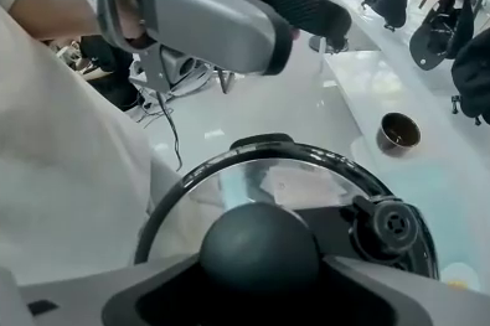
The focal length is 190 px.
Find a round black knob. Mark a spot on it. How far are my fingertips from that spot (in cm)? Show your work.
Where the fingertips would meet: pixel (255, 255), depth ≈ 10.7 cm
Round black knob: pixel (252, 232), depth ≈ 7.8 cm
Ahead = object depth - fingertip depth = 7.8 - 10.7 = -2.9 cm
Right of the fingertips ≈ 0.1 cm
Down from the fingertips ≈ -2.5 cm
Straight-line distance = sqrt(ahead^2 + right^2 + down^2) = sqrt((-2.9)^2 + 0.1^2 + (-2.5)^2) = 3.8 cm
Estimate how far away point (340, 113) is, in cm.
127.6
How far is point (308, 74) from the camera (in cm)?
148.1
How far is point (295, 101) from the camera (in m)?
1.37
